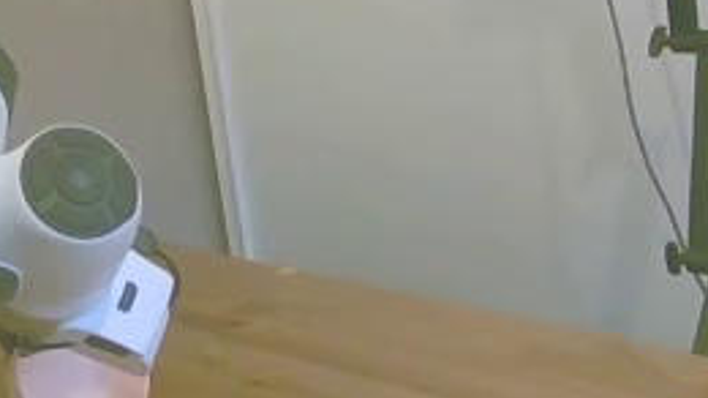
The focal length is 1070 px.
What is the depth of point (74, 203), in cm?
59.6
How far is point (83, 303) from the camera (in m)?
0.686
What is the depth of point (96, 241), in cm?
59.8
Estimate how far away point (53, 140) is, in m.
0.609
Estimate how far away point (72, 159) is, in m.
0.607
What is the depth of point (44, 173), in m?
0.595
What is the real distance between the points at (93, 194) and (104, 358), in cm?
23.3
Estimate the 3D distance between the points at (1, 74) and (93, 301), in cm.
15.7
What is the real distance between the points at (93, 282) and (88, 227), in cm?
5.8
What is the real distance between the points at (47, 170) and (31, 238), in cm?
3.9
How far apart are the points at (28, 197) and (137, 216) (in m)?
0.067
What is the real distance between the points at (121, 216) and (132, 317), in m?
0.147
